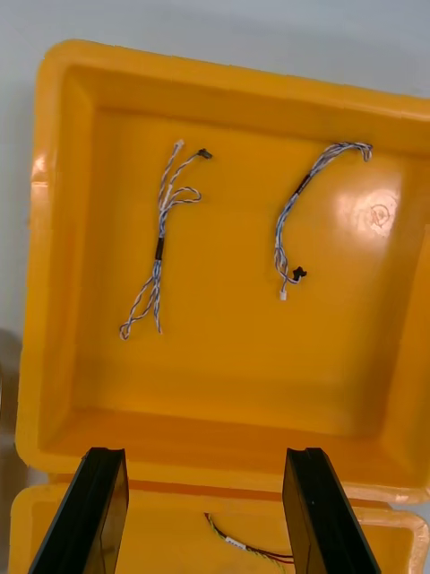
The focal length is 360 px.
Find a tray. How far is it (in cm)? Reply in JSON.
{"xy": [228, 379], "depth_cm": 32.8}
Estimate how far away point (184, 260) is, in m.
0.308
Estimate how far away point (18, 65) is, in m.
0.282
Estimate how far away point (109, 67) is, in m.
0.221
